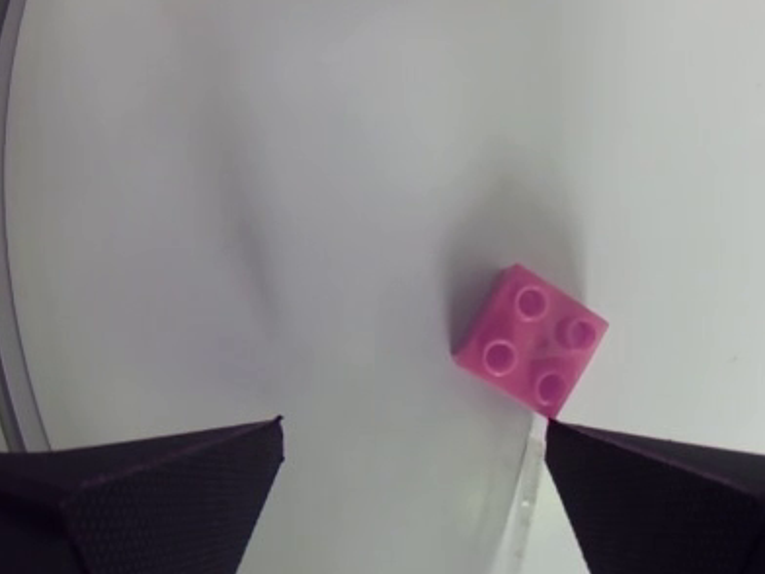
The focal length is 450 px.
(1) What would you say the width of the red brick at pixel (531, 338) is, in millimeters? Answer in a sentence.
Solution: To fit around the red brick at pixel (531, 338), the fingers should spread 32 mm.
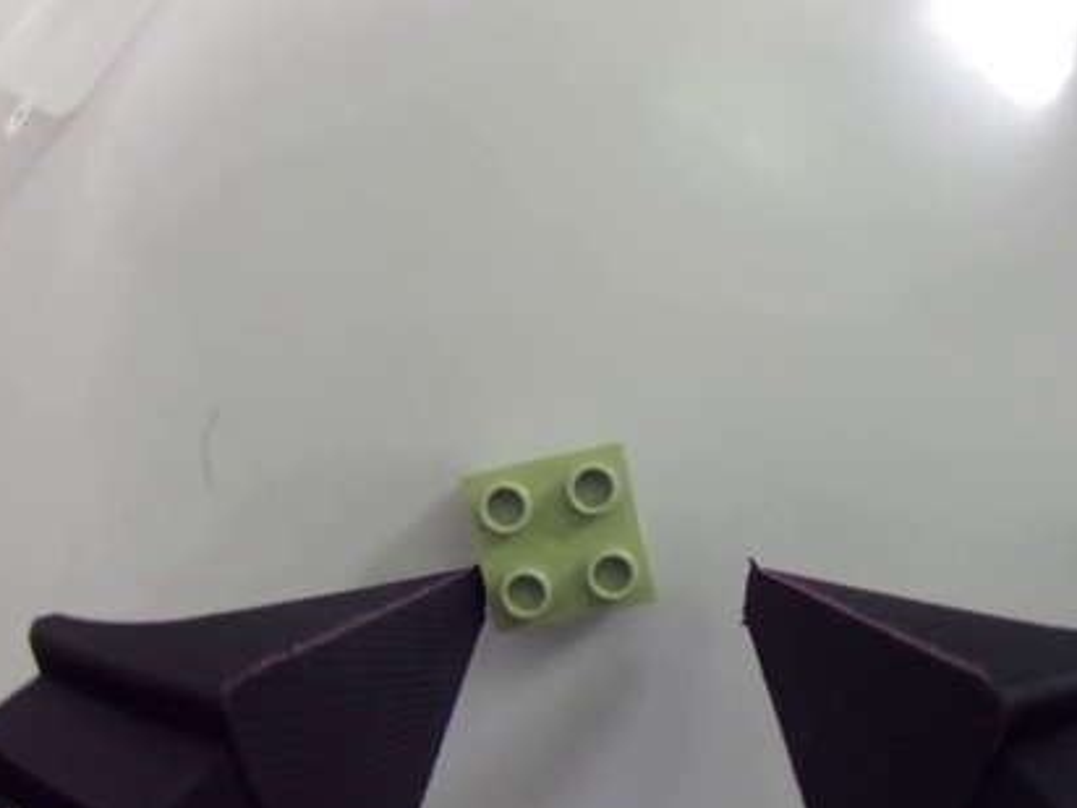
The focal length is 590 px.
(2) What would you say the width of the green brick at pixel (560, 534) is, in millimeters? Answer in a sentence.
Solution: To fit around the green brick at pixel (560, 534), the fingers should spread 32 mm.
